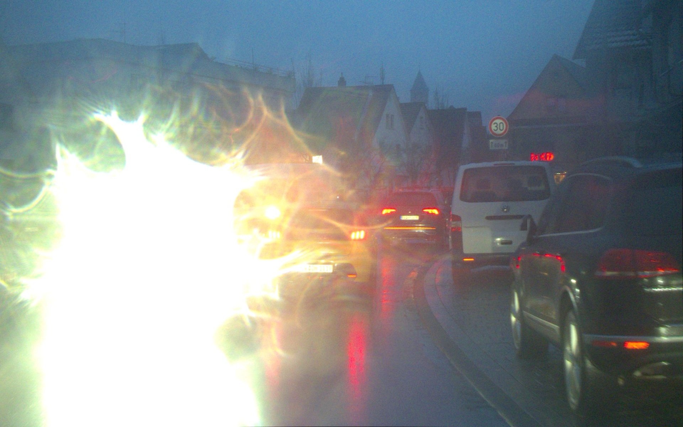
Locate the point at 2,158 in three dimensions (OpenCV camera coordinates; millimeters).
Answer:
(-15748, -2338, 57012)

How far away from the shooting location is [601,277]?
752 centimetres

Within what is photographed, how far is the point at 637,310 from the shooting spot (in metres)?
7.31

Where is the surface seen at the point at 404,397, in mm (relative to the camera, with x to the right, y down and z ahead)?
(496, 1427, 9315)

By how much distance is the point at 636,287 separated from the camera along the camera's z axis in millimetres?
7244

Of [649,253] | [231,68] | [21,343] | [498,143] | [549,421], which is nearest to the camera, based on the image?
[649,253]

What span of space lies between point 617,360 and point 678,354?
0.36m

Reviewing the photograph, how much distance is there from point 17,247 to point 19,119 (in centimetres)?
2449

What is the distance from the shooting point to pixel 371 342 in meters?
17.5

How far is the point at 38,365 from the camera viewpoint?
1113 centimetres

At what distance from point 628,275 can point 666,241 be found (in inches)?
12.9

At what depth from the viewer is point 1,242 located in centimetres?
3441

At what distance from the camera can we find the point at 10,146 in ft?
190

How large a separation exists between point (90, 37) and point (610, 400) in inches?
2482

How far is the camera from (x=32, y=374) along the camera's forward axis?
10.5 m

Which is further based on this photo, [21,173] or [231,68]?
[231,68]

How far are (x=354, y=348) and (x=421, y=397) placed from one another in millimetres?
8178

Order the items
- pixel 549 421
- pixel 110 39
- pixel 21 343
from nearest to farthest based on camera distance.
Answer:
1. pixel 549 421
2. pixel 21 343
3. pixel 110 39

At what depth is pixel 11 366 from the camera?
1094 centimetres

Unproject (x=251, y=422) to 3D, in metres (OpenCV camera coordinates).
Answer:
(-0.59, 1.44, 8.29)

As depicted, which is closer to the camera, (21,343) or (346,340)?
(21,343)

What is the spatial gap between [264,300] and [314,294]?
78 cm

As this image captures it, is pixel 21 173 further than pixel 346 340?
Yes
